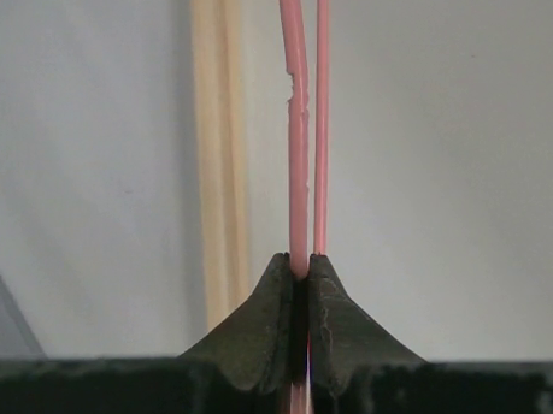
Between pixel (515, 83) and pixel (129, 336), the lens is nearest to pixel (515, 83).
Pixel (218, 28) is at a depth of 0.342 m.
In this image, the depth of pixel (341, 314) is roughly 0.096 m.
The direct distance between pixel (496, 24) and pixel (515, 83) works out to 0.037 m.
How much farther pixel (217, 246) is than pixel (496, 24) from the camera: 0.061 m.
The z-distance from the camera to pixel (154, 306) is 0.431 m.
